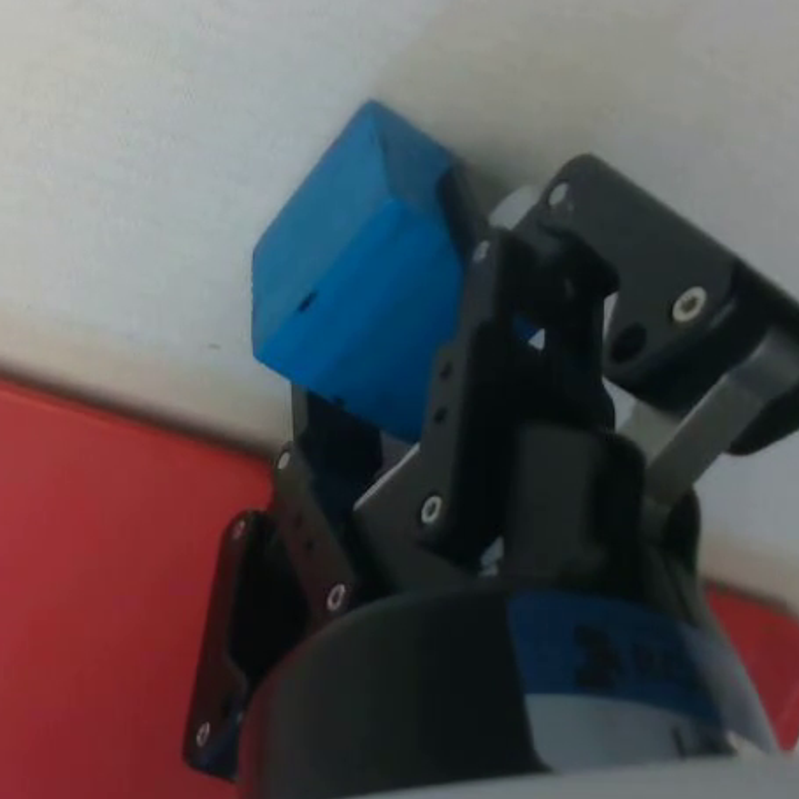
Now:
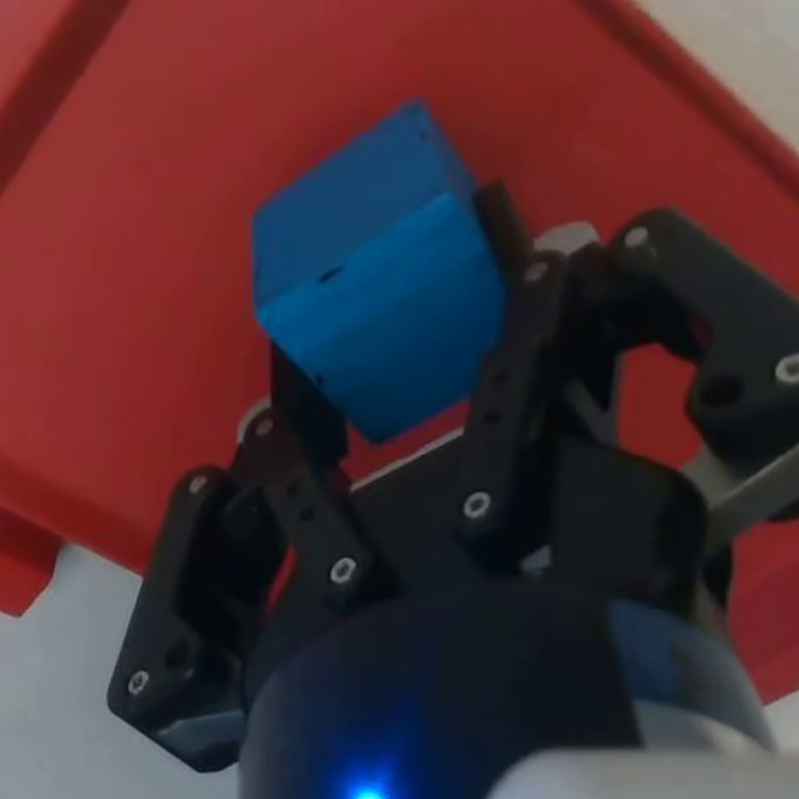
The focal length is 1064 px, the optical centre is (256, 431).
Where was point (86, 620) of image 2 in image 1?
out of view
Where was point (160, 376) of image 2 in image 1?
out of view
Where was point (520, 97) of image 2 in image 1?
[161, 513]
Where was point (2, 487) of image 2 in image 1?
out of view
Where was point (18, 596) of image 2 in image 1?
out of view
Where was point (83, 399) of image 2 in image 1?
out of view
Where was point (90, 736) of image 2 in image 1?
out of view
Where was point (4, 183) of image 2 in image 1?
out of view
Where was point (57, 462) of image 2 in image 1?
out of view
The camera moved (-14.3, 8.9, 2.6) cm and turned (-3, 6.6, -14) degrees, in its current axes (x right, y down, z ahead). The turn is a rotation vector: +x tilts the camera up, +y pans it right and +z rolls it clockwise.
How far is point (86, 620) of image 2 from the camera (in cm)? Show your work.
Match in image 1: out of view, so can't triangulate
Estimated depth ≈ 45.0 cm
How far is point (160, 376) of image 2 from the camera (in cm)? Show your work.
Match in image 1: out of view, so can't triangulate
Estimated depth ≈ 36.4 cm
